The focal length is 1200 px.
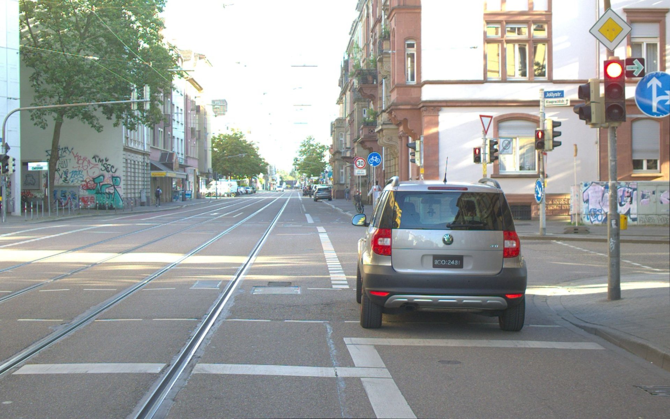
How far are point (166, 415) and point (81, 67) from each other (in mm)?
66182

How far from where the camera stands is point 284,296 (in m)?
16.9

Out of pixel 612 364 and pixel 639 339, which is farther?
pixel 639 339

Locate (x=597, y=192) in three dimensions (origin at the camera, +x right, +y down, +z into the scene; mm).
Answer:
(9803, -463, 44198)

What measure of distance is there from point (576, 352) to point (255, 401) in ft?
13.7

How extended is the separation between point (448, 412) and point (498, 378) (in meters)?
1.72

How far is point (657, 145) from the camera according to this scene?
48640 mm

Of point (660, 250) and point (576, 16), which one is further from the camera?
point (576, 16)

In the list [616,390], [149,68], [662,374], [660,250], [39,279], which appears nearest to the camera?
[616,390]

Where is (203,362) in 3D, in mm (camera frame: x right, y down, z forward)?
(-1138, 1374, 10497)

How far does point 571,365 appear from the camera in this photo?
10939 mm

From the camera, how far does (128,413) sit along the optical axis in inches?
324

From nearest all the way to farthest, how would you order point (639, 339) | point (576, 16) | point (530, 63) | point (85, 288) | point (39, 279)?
point (639, 339), point (85, 288), point (39, 279), point (576, 16), point (530, 63)

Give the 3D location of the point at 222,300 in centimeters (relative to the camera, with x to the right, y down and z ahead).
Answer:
(-149, 128, 1619)

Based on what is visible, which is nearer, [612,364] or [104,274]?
[612,364]

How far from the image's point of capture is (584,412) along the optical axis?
8581 mm

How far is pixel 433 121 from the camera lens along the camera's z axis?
49899mm

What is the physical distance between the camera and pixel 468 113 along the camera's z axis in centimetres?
4844

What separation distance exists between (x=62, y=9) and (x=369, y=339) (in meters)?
62.9

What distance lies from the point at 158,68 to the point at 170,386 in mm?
67803

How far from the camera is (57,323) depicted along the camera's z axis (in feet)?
45.8

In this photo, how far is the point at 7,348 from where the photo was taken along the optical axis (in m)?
11.7

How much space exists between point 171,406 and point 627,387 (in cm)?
380
